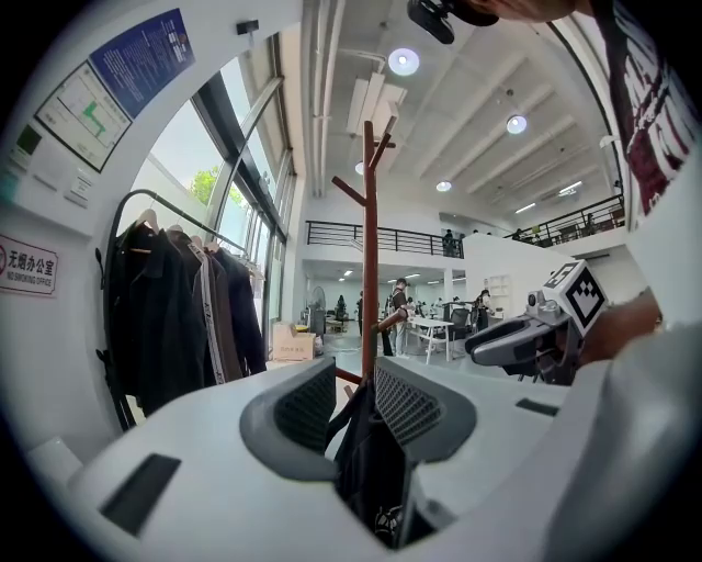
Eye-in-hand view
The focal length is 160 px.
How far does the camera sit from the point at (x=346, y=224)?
About 17.2 ft

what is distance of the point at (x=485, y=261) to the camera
About 16.2 ft

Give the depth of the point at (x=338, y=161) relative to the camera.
About 15.2 ft

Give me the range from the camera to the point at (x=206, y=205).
About 3.5 ft

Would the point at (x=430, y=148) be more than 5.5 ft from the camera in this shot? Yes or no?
Yes

